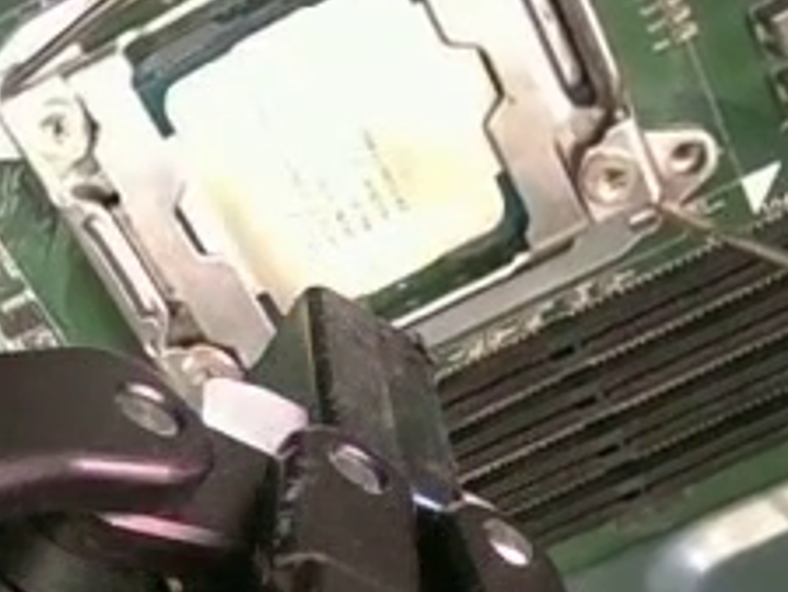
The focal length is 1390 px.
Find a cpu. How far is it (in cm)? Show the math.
Location: (344, 138)
Opposite edges: (187, 215), (490, 86)
Apparent span = √((490 − 187)² + (215 − 86)²) = 329 px
True span ≈ 4.9 cm
Depth = focal length × true span ÷ apparent span = 1390 × 4.9 ÷ 329 = 20.7 cm
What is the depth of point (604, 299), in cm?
23.0
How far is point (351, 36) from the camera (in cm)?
20.1
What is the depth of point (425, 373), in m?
0.16
